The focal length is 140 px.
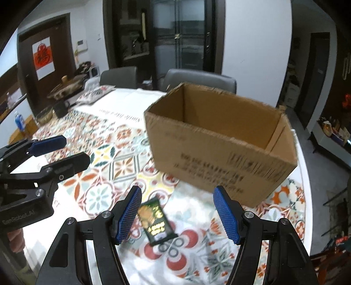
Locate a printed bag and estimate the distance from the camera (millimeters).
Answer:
(94, 94), 599 millimeters

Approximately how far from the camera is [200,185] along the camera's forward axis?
0.254 m

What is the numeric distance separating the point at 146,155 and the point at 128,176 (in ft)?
0.241

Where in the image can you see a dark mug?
[61, 108]

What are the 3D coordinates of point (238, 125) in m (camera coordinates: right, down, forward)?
(0.136, -0.058, 0.279)

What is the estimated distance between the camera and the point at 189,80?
59.1cm

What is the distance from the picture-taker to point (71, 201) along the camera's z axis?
0.769ft

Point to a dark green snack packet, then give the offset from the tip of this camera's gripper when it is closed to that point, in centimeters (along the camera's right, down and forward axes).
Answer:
(155, 221), offset (-3.9, 8.6, 8.1)

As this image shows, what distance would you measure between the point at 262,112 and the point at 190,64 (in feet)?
4.322

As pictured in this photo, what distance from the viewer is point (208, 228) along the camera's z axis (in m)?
0.211

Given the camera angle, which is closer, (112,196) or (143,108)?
(112,196)

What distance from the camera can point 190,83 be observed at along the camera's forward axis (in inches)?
23.30

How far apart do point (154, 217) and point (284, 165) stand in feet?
0.713

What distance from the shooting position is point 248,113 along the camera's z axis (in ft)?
0.809

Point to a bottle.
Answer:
(20,120)

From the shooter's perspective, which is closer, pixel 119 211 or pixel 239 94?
pixel 119 211

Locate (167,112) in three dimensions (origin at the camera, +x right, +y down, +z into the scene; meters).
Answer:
(-0.020, -0.077, 0.260)

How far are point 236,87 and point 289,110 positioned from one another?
2860 mm

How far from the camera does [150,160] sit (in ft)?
1.059

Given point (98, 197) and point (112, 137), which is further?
point (112, 137)

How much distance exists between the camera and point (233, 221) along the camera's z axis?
6.8 cm
